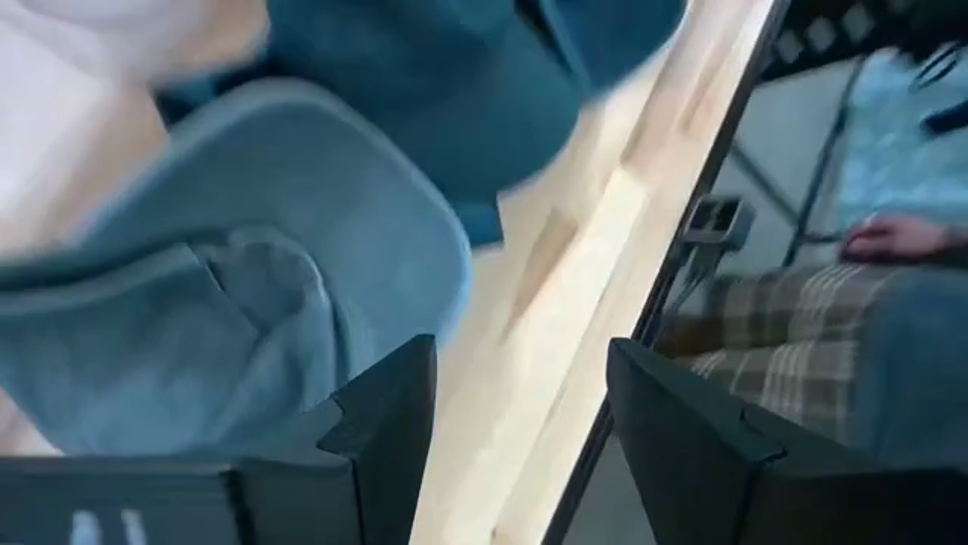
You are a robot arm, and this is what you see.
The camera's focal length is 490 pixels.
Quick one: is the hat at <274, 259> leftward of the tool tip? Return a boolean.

True

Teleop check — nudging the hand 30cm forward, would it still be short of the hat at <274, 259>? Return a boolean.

False

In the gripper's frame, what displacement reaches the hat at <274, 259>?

Left by 13.1cm, down by 2.9cm, forward by 16.5cm

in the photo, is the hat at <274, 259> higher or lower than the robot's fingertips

Higher

